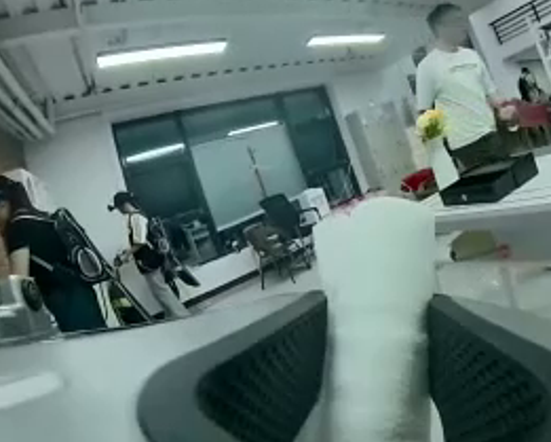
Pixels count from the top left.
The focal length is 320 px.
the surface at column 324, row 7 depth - 3058 mm
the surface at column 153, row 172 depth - 4663 mm
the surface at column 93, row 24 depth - 2310 mm
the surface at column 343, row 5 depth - 3146 mm
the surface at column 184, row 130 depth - 4813 mm
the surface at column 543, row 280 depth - 1458 mm
